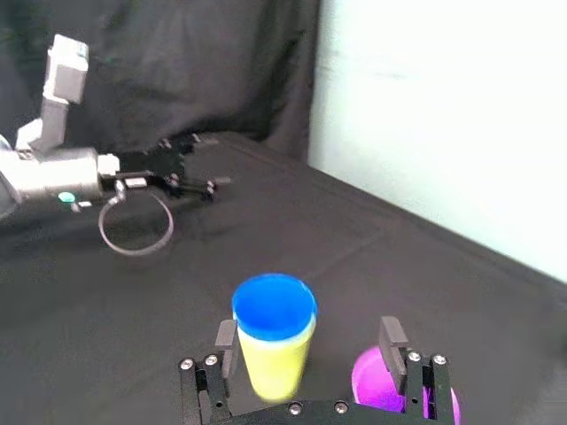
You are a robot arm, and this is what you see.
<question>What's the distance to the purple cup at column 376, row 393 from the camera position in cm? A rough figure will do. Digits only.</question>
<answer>26</answer>
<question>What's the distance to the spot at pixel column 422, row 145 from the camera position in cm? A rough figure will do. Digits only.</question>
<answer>81</answer>
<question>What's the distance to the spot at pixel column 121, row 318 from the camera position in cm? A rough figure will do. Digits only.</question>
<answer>37</answer>
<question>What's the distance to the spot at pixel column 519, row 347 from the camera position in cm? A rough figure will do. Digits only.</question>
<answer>35</answer>
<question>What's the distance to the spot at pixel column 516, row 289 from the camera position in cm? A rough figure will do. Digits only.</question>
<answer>42</answer>
